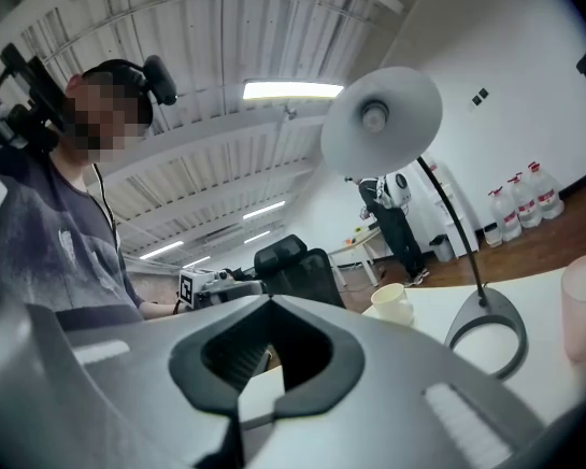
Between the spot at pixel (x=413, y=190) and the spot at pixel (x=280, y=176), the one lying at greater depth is the spot at pixel (x=280, y=176).
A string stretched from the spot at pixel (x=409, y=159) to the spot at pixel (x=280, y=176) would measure 3.48 m.
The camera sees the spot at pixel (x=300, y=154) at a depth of 3.46 m.
